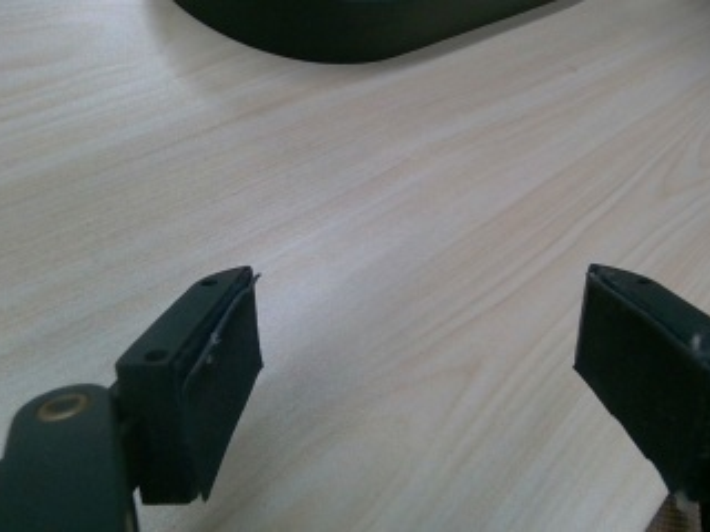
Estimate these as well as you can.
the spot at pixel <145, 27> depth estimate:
18.9 cm
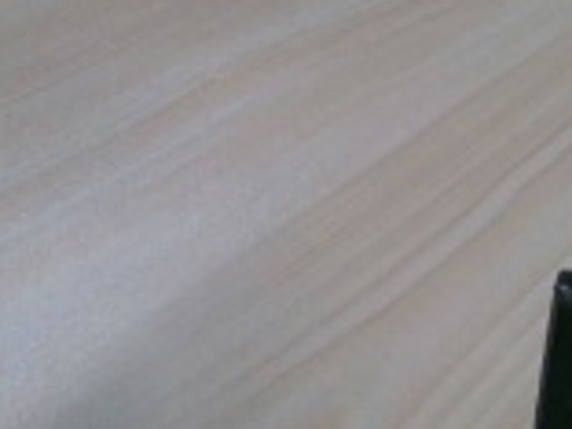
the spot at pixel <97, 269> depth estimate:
15.3 cm
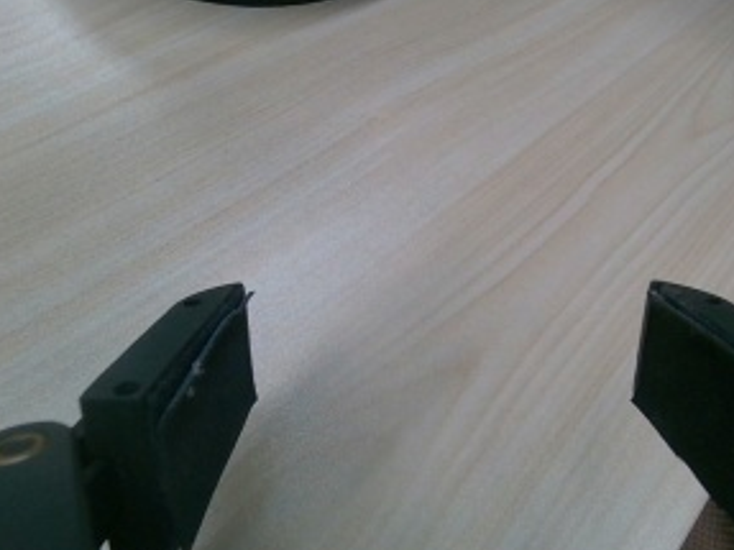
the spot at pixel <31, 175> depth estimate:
14.7 cm
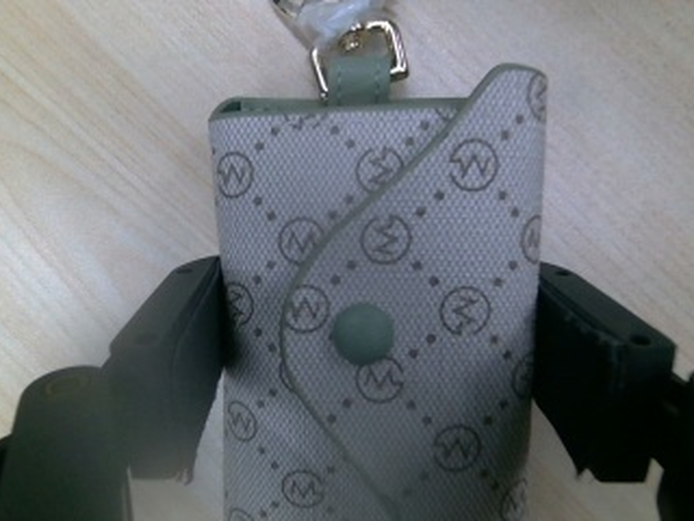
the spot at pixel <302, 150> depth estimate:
8.4 cm
